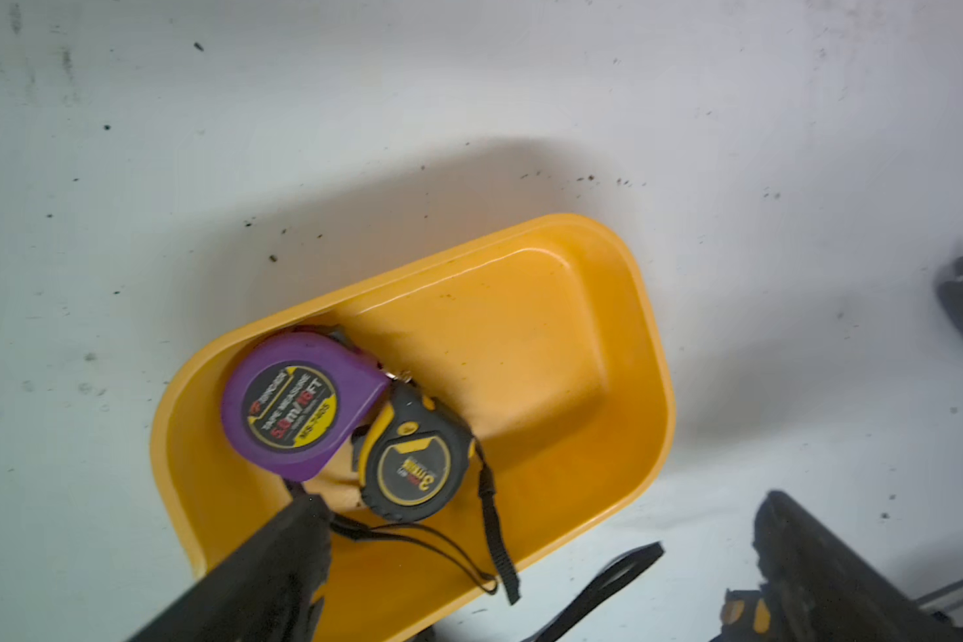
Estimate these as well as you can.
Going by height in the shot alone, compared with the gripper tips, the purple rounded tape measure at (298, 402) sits higher.
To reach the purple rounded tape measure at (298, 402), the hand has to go left.
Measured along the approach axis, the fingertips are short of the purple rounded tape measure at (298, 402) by 4 in.
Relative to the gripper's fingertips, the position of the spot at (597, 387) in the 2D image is higher.
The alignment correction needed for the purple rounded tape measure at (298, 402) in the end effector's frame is 5 in left and 3 in down.
